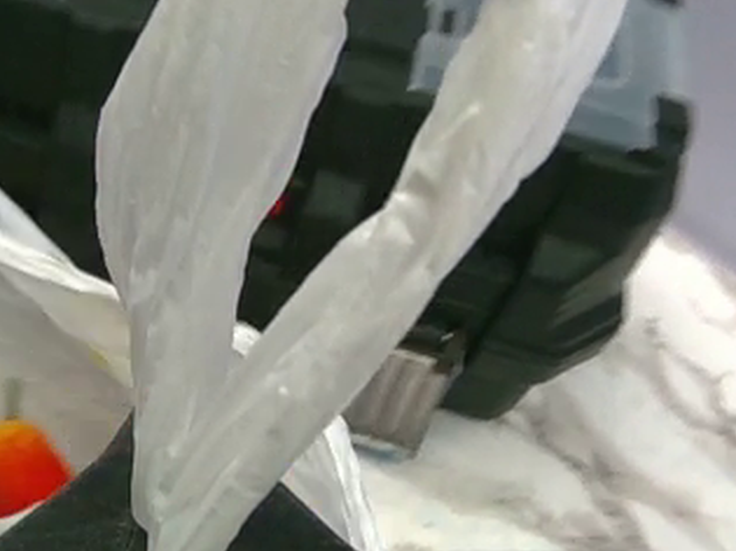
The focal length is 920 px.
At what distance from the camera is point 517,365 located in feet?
1.485

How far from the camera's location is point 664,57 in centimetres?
44.1

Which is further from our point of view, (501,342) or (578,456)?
(578,456)

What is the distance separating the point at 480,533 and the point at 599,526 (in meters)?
0.070

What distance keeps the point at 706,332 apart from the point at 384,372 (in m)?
0.265

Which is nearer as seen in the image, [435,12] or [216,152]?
[216,152]

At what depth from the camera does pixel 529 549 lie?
506 mm

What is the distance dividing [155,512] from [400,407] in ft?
1.338

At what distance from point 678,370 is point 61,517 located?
570 millimetres

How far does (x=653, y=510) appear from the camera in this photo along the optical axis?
21.35 inches

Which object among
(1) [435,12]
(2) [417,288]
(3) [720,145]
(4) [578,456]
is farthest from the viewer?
(3) [720,145]

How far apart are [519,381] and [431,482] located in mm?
84

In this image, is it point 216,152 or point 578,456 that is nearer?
point 216,152

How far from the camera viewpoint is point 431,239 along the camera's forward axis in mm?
89

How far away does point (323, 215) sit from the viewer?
1.338 ft

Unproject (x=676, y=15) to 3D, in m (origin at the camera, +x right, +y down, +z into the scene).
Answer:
(0.146, -0.125, 0.466)

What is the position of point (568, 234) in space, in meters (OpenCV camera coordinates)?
(0.084, -0.017, 0.410)

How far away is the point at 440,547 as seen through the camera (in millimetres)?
493

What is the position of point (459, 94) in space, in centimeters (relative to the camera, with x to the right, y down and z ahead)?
(0.8, -1.7, 8.7)

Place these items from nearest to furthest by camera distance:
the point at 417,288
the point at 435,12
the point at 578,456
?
the point at 417,288 < the point at 435,12 < the point at 578,456

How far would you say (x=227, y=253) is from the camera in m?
0.095

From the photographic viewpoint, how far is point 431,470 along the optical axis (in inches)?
20.47

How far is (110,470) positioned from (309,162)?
0.314 metres
